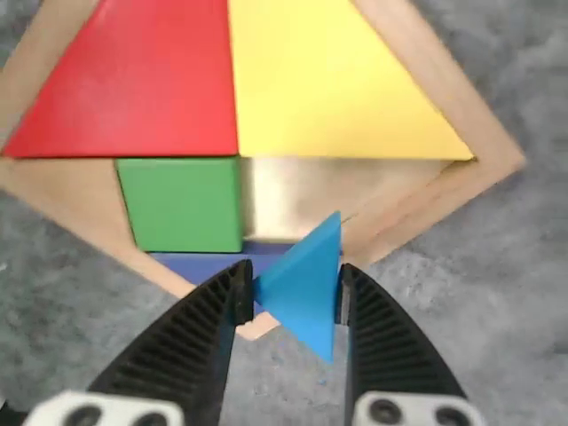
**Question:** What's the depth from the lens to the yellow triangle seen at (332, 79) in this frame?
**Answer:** Roughly 10.8 centimetres

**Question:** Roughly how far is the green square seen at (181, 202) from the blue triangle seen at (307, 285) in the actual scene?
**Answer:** Roughly 4.8 centimetres

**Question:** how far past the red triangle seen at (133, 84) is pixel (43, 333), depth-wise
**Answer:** Roughly 6.8 centimetres

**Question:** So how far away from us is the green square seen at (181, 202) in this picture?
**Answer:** Roughly 12.7 centimetres

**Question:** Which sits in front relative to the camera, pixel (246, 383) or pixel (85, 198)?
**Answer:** Pixel (85, 198)

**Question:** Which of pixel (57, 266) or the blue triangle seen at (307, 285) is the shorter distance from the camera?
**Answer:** The blue triangle seen at (307, 285)

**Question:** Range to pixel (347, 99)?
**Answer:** Roughly 11.0 centimetres

